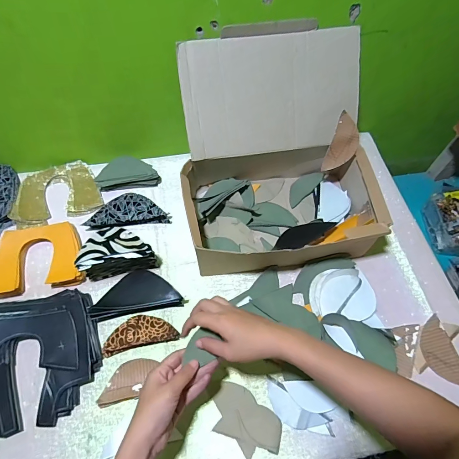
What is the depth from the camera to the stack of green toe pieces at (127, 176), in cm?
67.4
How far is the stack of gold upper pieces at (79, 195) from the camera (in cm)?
65.4
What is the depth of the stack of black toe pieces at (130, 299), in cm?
54.6
